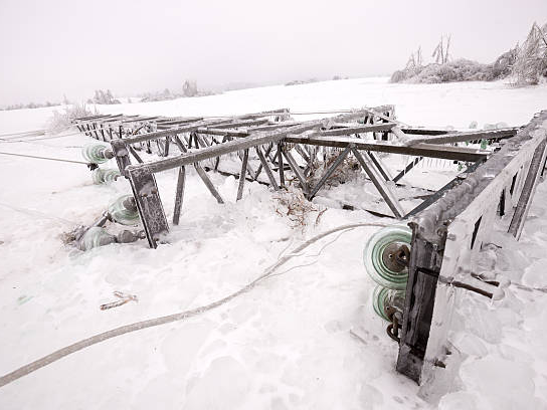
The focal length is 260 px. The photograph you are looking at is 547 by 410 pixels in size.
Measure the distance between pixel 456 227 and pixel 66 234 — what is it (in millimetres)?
5164

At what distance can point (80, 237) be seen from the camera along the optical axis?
4.07m

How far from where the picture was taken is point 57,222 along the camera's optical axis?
16.2 ft

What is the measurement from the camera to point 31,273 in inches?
136

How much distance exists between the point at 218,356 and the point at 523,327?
2.46 meters

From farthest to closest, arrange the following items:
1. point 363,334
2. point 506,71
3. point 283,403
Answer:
point 506,71, point 363,334, point 283,403

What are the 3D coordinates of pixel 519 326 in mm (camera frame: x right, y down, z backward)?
(1986, 977, -2033)

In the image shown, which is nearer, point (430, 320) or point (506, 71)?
point (430, 320)

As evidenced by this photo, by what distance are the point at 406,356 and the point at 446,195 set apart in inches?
42.7

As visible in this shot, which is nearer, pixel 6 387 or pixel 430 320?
pixel 430 320

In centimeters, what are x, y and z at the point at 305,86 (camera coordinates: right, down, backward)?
(325, -1208, -2623)

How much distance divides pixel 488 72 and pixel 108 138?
2283 centimetres

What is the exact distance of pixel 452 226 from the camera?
44.5 inches

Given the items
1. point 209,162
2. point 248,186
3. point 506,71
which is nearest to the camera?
point 248,186

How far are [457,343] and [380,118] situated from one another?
5500 mm

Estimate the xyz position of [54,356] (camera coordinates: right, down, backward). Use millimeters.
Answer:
(-1788, 1237, -2154)

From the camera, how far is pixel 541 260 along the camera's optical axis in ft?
9.05

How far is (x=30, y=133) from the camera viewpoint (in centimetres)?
1803

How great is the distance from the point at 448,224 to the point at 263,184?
475 cm

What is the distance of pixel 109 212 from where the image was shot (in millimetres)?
3944

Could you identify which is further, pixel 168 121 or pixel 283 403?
pixel 168 121

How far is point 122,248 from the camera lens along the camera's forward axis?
3603 mm

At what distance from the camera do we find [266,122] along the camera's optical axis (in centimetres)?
691
